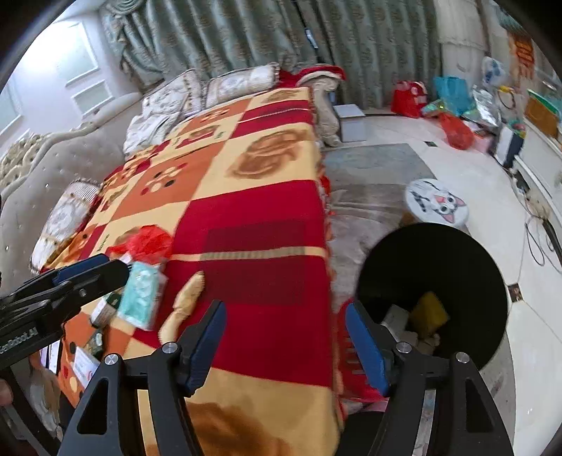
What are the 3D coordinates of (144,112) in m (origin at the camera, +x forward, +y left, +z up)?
(1.413, 1.292, 1.290)

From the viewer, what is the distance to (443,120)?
102.5 centimetres

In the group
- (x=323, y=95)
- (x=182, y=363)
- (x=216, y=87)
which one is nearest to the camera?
(x=182, y=363)

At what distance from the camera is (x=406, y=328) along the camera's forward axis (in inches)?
14.07

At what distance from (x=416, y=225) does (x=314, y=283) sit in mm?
153

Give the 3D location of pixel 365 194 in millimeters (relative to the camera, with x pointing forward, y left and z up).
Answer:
(948, -388, 262)

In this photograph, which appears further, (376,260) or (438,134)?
(438,134)

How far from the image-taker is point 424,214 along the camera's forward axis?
611 mm

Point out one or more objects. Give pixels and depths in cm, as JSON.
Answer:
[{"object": "black bin", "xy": [432, 291], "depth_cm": 30.3}, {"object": "round cat-face stool", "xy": [437, 203], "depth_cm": 61.3}]

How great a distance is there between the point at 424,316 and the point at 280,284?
0.277 metres

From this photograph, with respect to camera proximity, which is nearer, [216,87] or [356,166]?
[356,166]

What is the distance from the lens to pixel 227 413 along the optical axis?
153 mm

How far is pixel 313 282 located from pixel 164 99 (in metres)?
2.122

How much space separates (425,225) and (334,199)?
0.775 meters

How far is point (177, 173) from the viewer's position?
0.478 metres

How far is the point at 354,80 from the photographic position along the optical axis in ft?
4.707

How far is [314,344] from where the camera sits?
18.0cm

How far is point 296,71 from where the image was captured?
4.217 ft
